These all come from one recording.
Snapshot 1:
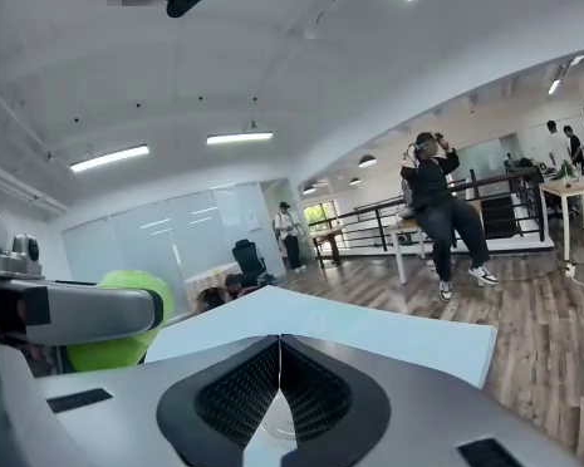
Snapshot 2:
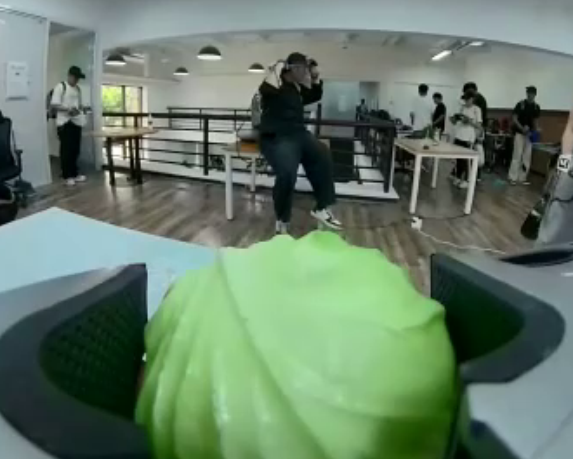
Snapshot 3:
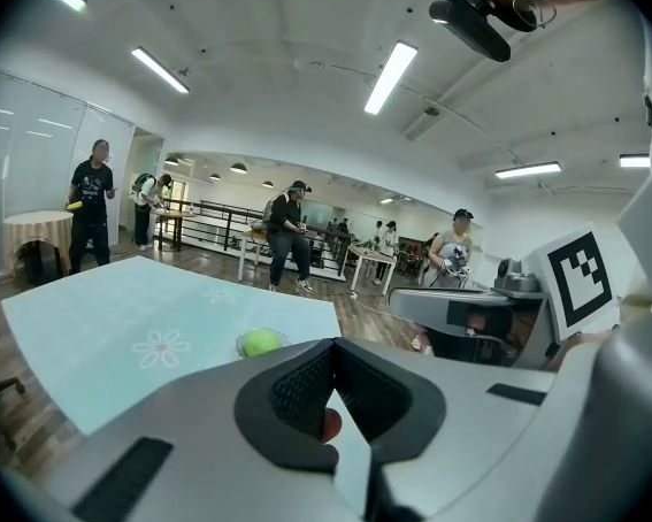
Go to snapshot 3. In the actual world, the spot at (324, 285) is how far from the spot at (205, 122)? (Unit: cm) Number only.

394

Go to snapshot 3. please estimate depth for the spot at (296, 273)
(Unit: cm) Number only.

331

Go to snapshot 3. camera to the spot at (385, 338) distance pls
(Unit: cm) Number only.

186

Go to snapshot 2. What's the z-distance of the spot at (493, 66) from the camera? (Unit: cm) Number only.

388

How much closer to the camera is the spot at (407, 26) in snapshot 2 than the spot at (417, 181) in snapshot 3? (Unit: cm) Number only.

95

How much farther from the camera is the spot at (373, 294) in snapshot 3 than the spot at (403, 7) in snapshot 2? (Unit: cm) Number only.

118

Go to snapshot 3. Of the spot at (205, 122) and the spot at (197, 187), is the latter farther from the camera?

Yes.

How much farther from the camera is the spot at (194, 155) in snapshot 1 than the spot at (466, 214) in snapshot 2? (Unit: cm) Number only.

63

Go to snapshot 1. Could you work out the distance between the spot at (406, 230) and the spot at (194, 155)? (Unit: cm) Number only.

377

